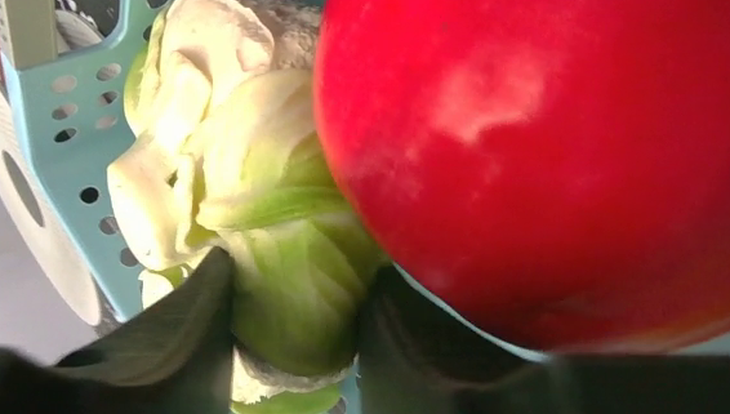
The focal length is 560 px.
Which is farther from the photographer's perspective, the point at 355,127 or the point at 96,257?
the point at 96,257

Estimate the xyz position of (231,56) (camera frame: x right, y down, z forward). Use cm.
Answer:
(-3.1, -3.5, 12.4)

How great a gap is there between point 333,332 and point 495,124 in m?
0.063

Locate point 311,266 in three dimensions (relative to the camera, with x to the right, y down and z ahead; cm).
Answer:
(-1.1, 1.2, 11.2)

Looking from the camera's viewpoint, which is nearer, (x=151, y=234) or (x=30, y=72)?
(x=151, y=234)

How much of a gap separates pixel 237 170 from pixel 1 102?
23.0 cm

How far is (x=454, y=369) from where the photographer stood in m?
0.073

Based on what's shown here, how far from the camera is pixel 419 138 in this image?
75 millimetres

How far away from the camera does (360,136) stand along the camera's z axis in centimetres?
8.2

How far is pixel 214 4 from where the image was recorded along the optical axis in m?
0.127

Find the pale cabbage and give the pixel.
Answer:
(212,151)

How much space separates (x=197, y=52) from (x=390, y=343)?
0.084m

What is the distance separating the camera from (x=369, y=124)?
8.1 cm

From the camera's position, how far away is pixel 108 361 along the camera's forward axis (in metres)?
0.069

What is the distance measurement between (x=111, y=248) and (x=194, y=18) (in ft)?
0.346

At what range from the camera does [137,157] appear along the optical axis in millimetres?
136

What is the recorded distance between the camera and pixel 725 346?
0.451 ft

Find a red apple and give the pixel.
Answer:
(584,99)

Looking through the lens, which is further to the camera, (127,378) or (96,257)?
(96,257)
